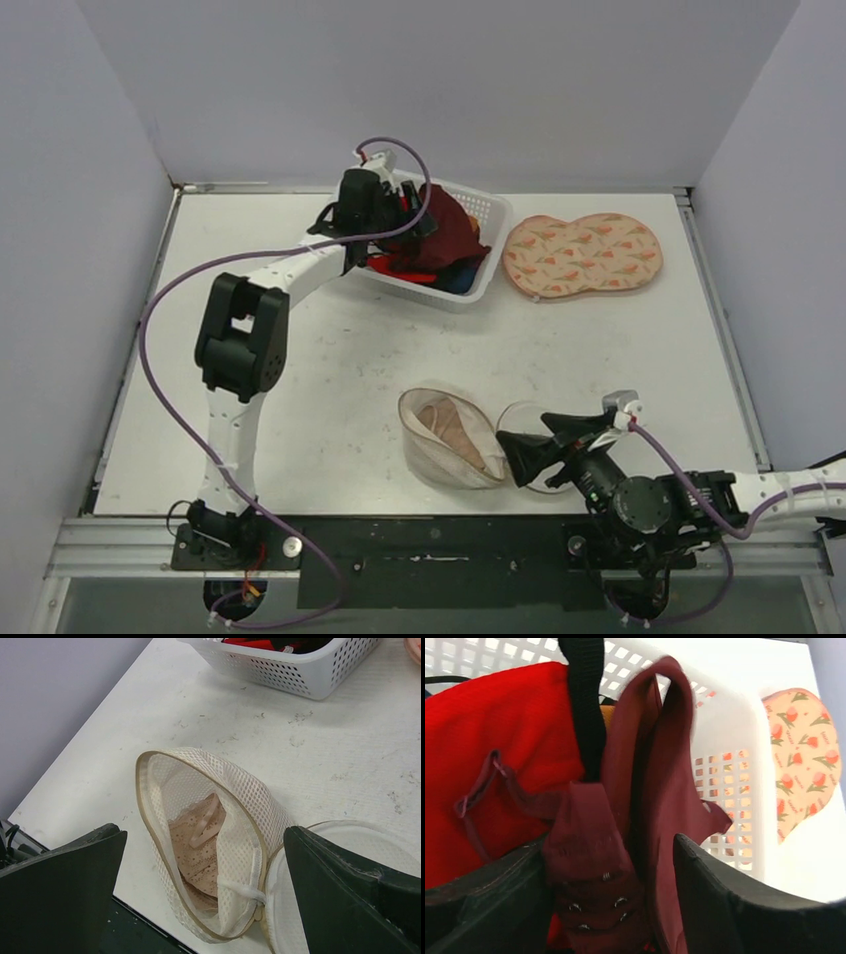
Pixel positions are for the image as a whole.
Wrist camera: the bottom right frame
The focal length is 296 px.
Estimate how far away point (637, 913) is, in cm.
13.3
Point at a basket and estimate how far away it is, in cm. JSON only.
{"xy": [740, 713], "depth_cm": 23.8}
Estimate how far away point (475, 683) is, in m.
0.128
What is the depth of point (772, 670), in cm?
45.3
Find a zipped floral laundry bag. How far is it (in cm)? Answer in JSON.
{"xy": [801, 740], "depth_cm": 42.4}
